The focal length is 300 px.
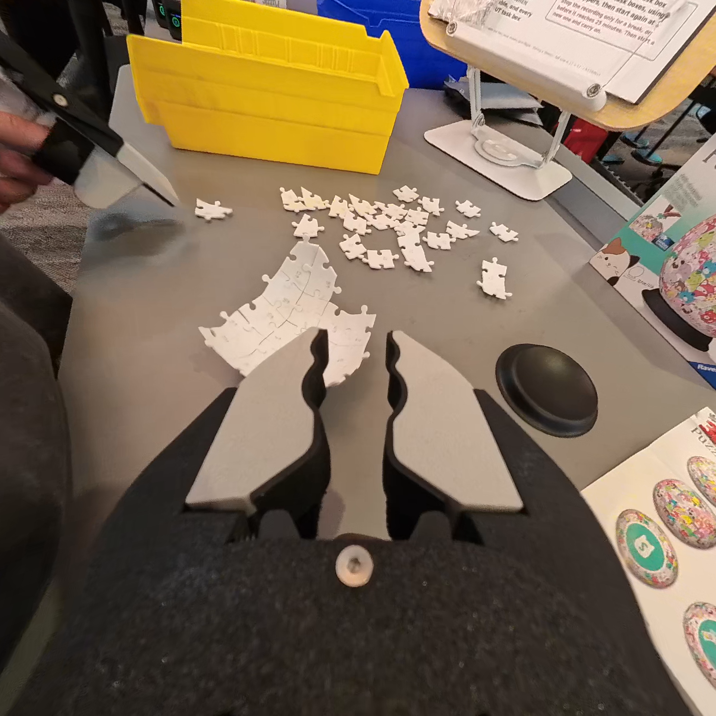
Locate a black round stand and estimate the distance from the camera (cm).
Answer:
[546, 391], 24.9 cm

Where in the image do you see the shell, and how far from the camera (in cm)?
(294, 321), 25.0 cm

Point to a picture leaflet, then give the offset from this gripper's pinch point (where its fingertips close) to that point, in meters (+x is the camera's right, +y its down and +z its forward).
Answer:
[666, 519], offset (0.225, 0.127, 0.075)

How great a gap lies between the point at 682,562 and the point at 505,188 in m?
0.47

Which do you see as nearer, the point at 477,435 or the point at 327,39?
the point at 477,435

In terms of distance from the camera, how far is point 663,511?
8.70 inches

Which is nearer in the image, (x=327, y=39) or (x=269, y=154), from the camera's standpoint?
(x=269, y=154)

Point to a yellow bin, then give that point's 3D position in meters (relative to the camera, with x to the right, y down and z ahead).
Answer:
(267, 97), at (-0.100, -0.288, 0.331)

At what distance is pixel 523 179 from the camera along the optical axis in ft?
1.55

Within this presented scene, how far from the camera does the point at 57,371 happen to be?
218 millimetres

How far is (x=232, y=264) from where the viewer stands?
11.34 inches

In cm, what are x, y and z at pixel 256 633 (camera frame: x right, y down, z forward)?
(-1.4, 3.9, 4.2)

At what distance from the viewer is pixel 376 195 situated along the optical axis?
392 millimetres

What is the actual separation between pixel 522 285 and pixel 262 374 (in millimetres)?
335

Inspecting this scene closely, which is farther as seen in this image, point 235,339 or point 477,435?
point 235,339

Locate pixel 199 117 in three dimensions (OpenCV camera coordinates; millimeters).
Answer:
(-182, -277, 345)

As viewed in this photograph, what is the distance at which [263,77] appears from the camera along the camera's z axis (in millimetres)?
316

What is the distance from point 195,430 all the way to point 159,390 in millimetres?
168

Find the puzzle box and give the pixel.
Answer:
[674,279]

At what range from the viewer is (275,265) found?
29.7cm

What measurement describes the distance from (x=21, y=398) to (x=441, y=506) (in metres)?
0.22

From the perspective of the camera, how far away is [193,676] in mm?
38
